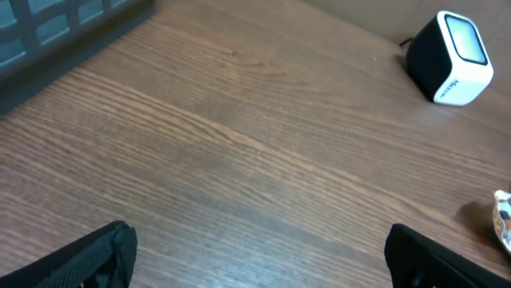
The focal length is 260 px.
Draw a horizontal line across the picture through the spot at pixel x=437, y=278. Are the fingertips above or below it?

above

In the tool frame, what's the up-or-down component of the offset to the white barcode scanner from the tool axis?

up by 2.0cm

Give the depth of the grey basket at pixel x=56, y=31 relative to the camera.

about 17.7cm

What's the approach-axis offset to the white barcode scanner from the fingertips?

about 31.5cm

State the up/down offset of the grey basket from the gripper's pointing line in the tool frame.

up by 6.4cm

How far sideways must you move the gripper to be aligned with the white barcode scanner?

right by 27.5cm

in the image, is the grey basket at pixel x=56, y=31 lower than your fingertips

no

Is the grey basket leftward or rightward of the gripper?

left

